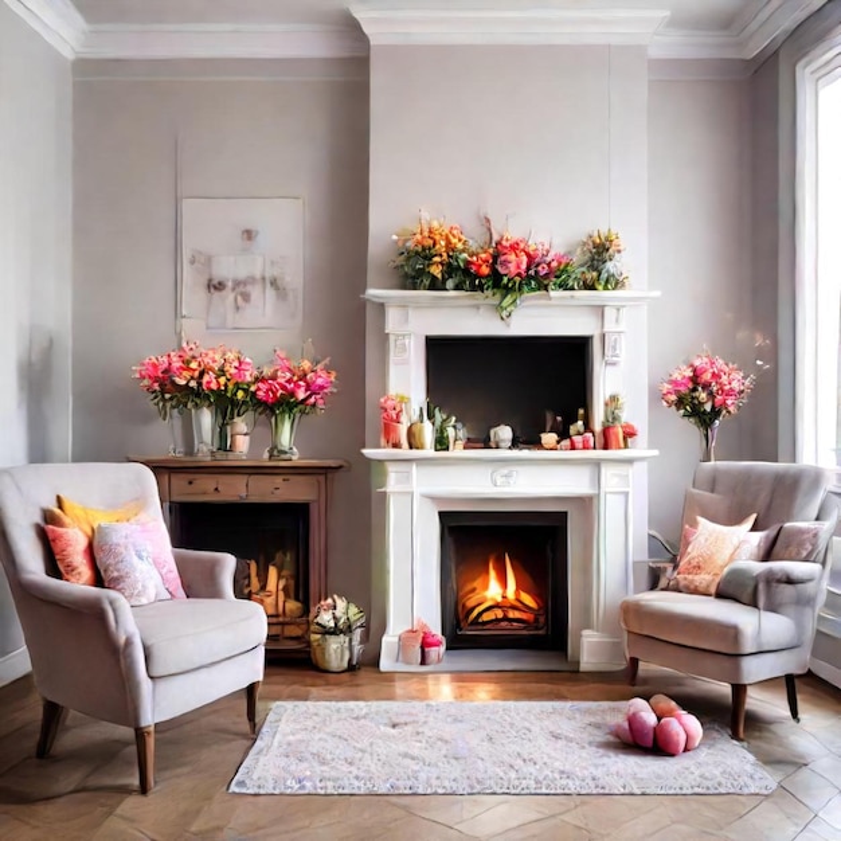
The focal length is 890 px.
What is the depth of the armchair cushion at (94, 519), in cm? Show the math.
Endpoints: (57, 505), (141, 513)
Actual span ≈ 31.4 cm
Span in pixels = √((141 − 57)² + (513 − 505)²) = 84 px
Depth = focal length × actual span / span in pixels = 890 × 31.4 / 84 = 332.7 cm
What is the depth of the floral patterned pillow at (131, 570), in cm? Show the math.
Endpoints: (108, 523), (143, 605)
Actual span ≈ 32.1 cm
Span in pixels = √((143 − 108)² + (605 − 523)²) = 89 px
Depth = focal length × actual span / span in pixels = 890 × 32.1 / 89 = 321.0 cm
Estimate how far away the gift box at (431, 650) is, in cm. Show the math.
Endpoints: (432, 631), (432, 665)
Actual span ≈ 16.1 cm
Span in pixels = 665 − 631 = 34 px
Depth = focal length × actual span / span in pixels = 890 × 16.1 / 34 = 421.4 cm
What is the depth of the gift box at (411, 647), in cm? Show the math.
Endpoints: (410, 628), (409, 665)
Actual span ≈ 17.6 cm
Span in pixels = √((410 − 409)² + (665 − 628)²) = 37 px
Depth = focal length × actual span / span in pixels = 890 × 17.6 / 37 = 423.4 cm
